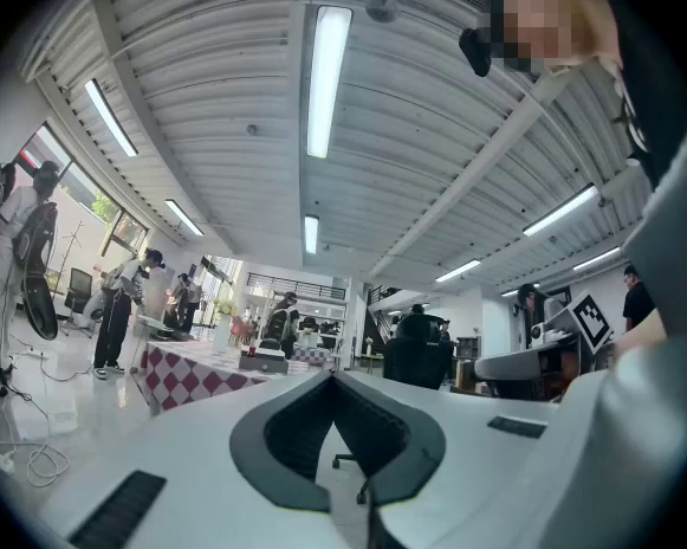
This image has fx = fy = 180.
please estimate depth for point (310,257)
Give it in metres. 4.61 meters
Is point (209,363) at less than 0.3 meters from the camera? no
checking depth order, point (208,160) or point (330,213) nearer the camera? point (208,160)
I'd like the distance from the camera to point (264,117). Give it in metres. 1.41 meters
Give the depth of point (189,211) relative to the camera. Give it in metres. 3.01 meters
